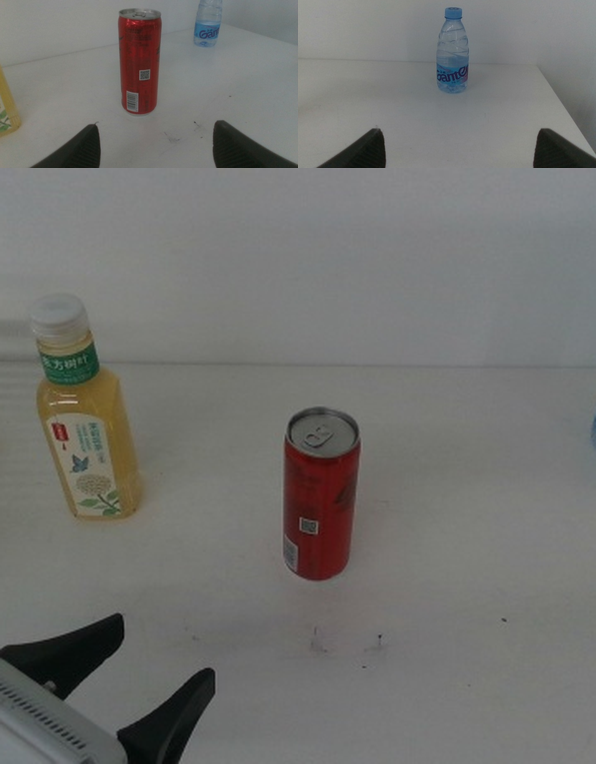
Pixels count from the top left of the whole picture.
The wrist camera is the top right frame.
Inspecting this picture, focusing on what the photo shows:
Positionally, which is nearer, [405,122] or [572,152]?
[572,152]

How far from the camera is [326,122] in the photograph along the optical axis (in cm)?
41.4

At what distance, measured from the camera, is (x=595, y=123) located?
0.618 meters

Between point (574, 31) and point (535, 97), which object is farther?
point (574, 31)

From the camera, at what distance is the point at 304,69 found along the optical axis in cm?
59.3

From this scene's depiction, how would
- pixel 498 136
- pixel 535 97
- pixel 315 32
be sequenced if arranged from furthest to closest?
pixel 315 32
pixel 535 97
pixel 498 136

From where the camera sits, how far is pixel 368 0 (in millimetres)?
576

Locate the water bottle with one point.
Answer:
[453, 50]

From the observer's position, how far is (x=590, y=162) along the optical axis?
0.084 metres

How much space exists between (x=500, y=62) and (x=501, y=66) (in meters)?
0.010

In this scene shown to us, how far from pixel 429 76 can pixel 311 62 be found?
1.031 ft

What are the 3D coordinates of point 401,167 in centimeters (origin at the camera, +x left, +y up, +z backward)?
(6.1, -11.3, -33.4)

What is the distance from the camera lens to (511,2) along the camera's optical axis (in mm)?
574

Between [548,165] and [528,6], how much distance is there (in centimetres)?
54.1

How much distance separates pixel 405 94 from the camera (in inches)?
19.93

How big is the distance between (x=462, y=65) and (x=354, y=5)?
304 millimetres

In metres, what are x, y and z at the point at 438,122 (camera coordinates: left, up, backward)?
(0.014, -0.067, -0.426)

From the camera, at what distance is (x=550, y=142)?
101 mm
